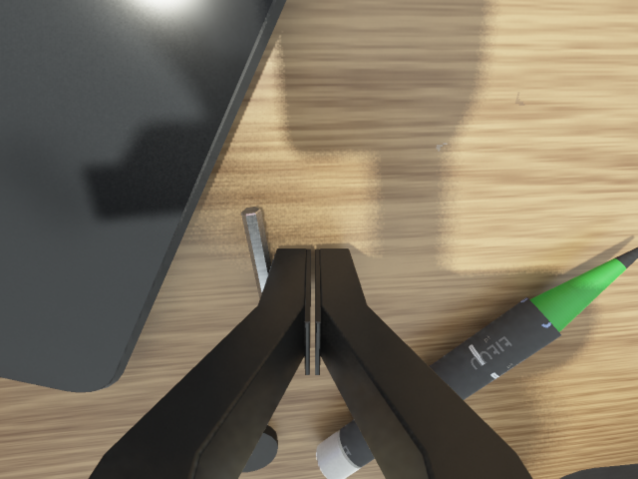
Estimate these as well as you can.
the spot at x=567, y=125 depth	0.091 metres
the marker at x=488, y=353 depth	0.111 metres
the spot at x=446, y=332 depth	0.120 metres
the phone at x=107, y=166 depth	0.074 metres
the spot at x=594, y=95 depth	0.088 metres
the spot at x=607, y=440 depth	0.164 metres
